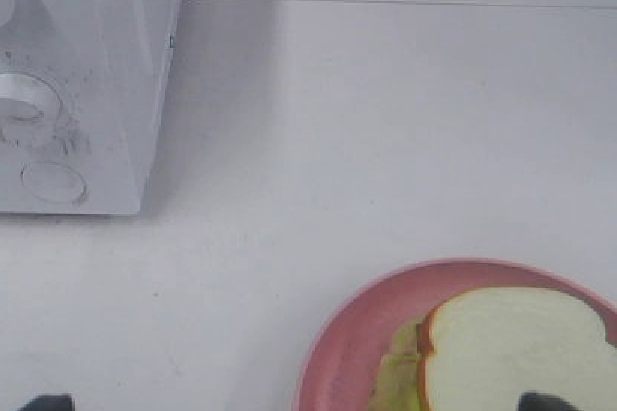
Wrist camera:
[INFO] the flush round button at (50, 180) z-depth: 17 inches
